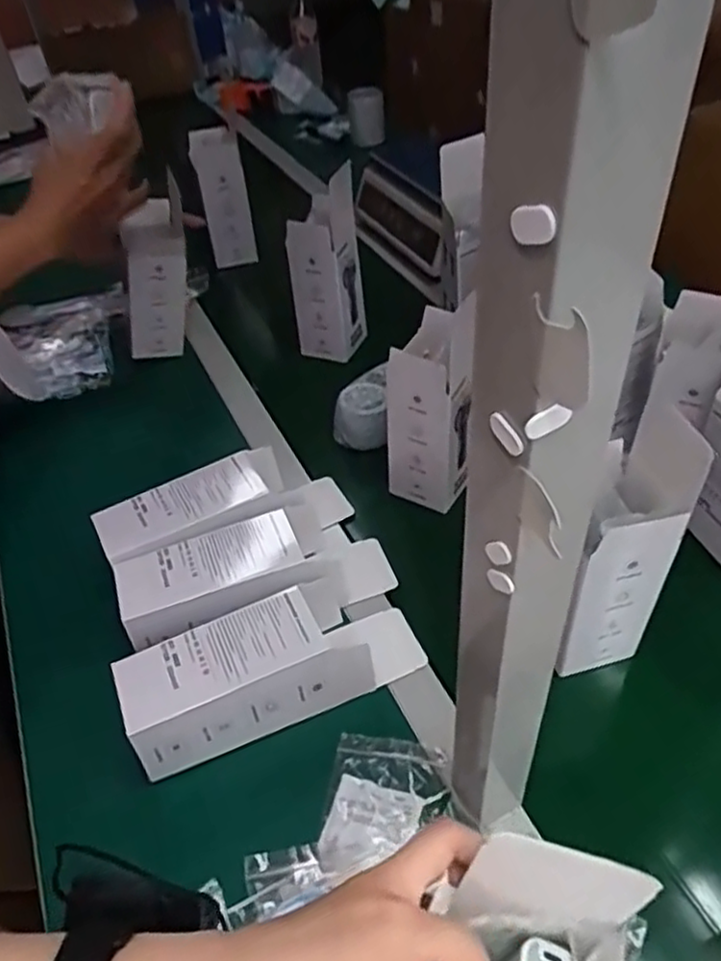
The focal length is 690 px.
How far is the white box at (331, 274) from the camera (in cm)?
88.5
